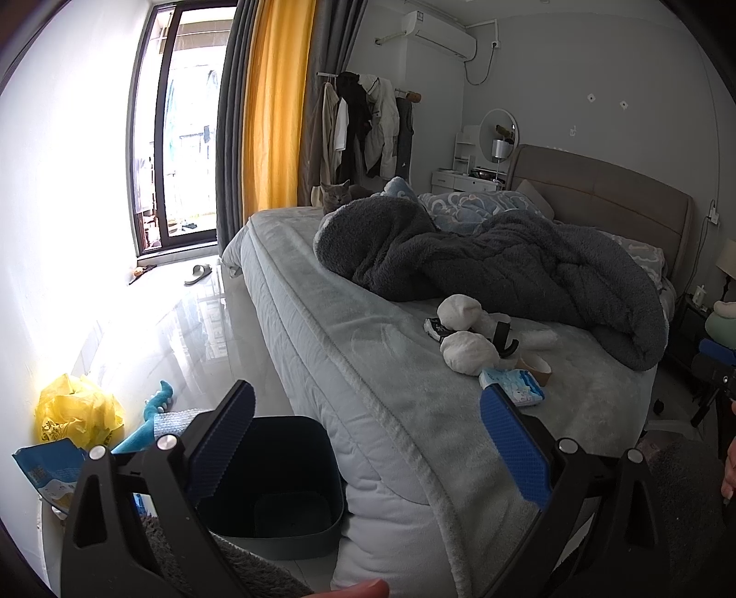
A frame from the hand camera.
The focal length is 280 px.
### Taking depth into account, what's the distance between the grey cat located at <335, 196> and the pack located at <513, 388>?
917mm

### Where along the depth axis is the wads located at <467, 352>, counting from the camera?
319mm

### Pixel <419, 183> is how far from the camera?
2523mm

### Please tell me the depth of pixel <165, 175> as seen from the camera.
1634mm

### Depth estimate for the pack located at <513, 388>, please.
289mm

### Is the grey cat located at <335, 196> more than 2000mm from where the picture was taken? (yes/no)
No

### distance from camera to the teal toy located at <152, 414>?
634mm

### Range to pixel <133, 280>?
1491mm

